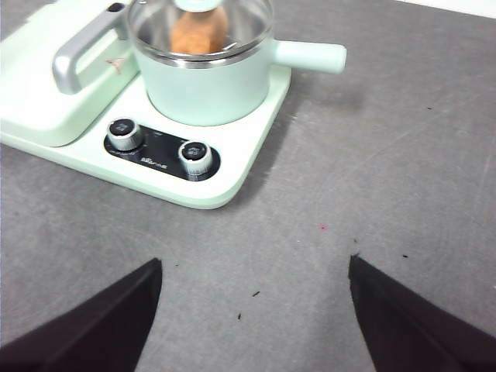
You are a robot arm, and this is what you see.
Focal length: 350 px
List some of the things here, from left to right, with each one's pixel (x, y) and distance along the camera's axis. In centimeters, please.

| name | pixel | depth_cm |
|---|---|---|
| mint green electric cooker | [94, 87] | 39.3 |
| brown food piece | [194, 32] | 37.3 |
| mint green pot | [222, 88] | 36.4 |

